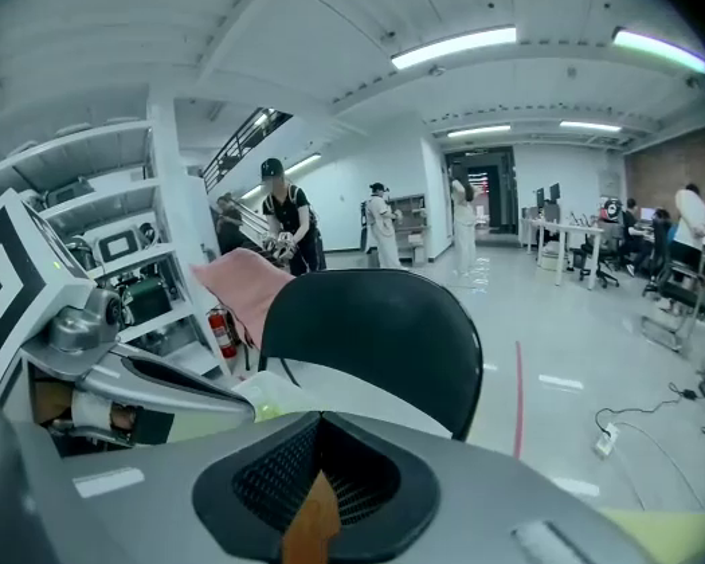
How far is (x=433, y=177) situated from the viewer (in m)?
3.784

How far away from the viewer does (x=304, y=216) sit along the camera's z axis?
4.999 feet

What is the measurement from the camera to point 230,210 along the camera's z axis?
9.788ft

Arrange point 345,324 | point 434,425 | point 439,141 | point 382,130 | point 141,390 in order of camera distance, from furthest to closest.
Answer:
point 439,141 → point 382,130 → point 434,425 → point 345,324 → point 141,390

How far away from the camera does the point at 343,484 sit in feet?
0.240

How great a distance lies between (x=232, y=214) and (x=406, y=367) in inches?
142.79

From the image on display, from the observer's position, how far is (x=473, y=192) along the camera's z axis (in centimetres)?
255.8

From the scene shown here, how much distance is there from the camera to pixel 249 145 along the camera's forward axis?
4.160 m

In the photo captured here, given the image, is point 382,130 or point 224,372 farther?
point 382,130

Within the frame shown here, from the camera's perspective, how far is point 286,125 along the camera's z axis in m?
3.197

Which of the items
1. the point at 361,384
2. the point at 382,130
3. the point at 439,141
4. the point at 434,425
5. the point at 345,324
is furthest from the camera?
the point at 439,141

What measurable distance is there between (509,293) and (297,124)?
4.184 metres

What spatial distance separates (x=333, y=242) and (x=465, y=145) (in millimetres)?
3962

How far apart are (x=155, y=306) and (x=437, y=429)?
1690 millimetres

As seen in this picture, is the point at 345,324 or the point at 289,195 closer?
the point at 345,324

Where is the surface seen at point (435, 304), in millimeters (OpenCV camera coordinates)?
(110, 27, 261)

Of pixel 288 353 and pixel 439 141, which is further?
pixel 439 141

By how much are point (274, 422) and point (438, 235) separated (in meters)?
4.457

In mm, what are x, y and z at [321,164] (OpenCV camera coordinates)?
(-652, -2764, 4468)

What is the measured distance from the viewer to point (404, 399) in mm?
261

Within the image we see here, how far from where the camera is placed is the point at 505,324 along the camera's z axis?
1488 millimetres

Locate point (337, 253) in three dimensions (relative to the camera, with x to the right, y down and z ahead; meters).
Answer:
(-0.349, -0.703, 4.932)

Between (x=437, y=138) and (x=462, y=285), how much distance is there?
12.131 ft
